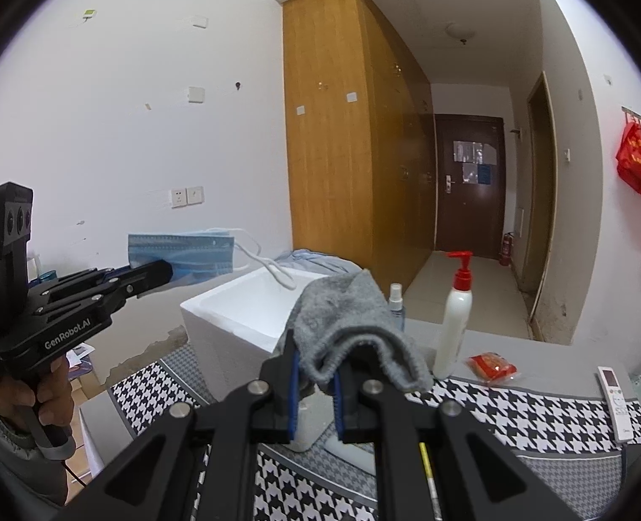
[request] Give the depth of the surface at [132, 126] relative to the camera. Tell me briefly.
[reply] The surface at [132, 126] is at a depth of 76.9 cm.
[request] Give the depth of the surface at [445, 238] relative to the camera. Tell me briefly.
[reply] The surface at [445, 238] is at a depth of 352.3 cm.
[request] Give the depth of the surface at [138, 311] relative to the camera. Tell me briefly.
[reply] The surface at [138, 311] is at a depth of 92.9 cm.
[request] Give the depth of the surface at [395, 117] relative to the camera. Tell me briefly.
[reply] The surface at [395, 117] is at a depth of 162.0 cm.
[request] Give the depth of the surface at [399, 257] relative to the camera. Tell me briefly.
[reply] The surface at [399, 257] is at a depth of 202.9 cm.
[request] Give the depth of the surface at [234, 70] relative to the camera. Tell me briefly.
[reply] The surface at [234, 70] is at a depth of 111.9 cm.
